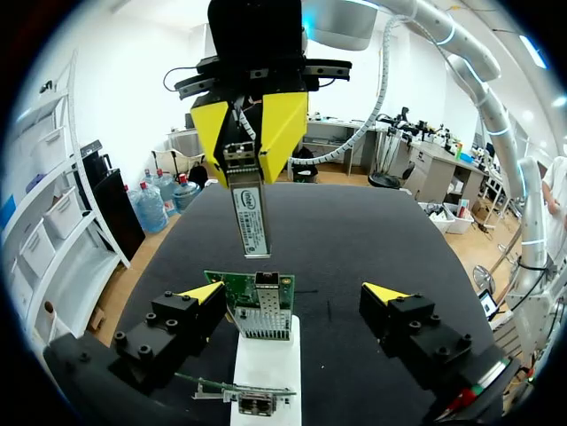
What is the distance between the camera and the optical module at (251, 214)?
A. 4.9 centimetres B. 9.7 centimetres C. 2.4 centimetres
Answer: B
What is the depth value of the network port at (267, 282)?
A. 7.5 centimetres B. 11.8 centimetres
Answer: B
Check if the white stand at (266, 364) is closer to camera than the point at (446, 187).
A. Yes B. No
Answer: A
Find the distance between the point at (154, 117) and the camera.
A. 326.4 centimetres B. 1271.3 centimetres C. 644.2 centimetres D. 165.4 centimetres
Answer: D
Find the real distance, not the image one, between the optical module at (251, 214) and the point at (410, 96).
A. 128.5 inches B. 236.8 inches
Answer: A
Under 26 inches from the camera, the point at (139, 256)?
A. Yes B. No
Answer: B
